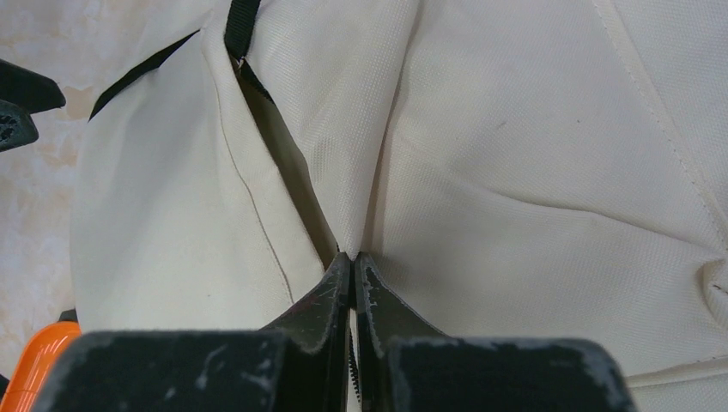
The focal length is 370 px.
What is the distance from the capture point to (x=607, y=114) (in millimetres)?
142

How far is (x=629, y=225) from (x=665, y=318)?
0.113 feet

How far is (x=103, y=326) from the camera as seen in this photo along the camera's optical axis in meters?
0.237

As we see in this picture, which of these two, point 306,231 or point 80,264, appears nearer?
point 306,231

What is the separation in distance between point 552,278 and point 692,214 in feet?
0.169

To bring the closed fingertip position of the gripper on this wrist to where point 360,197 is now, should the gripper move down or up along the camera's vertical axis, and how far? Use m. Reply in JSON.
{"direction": "up", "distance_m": 0.025}

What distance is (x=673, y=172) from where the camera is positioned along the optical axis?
0.133m

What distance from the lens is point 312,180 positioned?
0.163 meters

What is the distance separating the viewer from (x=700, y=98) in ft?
0.436

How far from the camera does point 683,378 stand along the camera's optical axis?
12.8cm

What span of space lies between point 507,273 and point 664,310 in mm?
53

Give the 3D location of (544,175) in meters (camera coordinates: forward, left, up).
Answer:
(0.146, -0.071, 0.013)

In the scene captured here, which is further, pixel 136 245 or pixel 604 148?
pixel 136 245

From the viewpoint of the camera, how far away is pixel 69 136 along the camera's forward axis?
30.9cm

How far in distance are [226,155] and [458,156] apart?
11.6 centimetres

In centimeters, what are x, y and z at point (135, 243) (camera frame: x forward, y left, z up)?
(22.6, 14.1, -2.1)

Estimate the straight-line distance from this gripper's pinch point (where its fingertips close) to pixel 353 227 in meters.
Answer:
0.016

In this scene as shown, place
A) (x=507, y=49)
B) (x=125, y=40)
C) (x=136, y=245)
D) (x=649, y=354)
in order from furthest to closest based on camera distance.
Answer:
(x=125, y=40)
(x=136, y=245)
(x=507, y=49)
(x=649, y=354)

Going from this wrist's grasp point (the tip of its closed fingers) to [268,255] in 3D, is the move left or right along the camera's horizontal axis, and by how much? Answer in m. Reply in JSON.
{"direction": "left", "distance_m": 0.043}

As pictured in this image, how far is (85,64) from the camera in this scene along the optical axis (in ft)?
1.008

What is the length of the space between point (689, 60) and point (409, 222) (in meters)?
0.120

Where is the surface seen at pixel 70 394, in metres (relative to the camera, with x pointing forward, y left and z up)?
(0.030, 0.024, -0.015)

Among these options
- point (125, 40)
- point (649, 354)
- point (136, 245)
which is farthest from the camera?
point (125, 40)

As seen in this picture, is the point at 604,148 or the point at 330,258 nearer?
the point at 604,148

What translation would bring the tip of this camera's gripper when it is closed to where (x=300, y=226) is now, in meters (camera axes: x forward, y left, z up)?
(0.020, 0.025, 0.012)

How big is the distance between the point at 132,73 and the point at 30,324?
23.7 centimetres

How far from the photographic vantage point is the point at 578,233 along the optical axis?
0.141 metres
